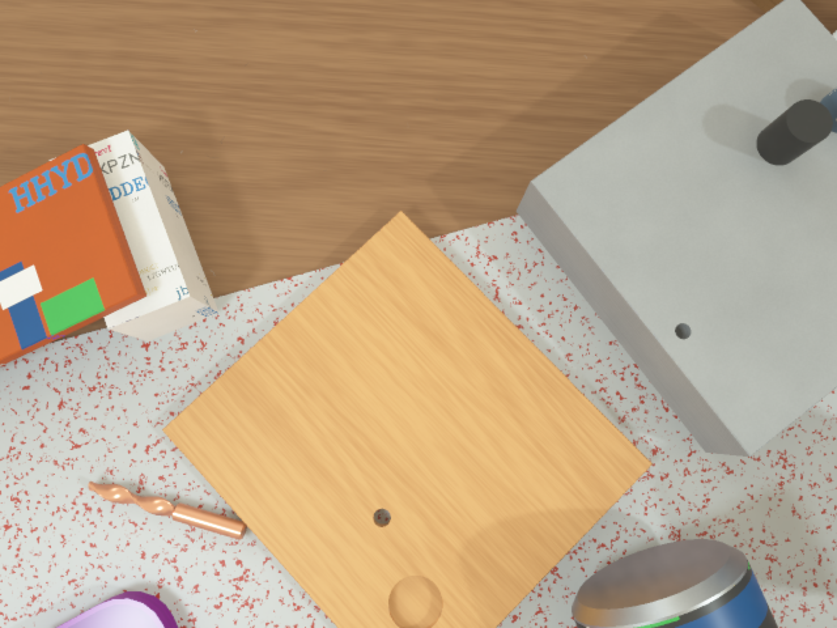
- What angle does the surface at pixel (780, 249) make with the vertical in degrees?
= 90
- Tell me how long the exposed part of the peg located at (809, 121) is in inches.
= 0.9
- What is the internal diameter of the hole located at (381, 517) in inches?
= 0.3
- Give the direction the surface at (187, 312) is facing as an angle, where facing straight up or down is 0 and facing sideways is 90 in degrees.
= 90
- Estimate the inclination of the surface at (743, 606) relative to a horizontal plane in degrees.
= 31
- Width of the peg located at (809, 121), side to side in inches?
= 0.7
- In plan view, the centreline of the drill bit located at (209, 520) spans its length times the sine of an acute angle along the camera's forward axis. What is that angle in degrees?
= 16
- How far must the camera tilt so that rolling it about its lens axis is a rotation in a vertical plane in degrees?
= 81
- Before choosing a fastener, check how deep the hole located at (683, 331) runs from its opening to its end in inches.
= 0.3
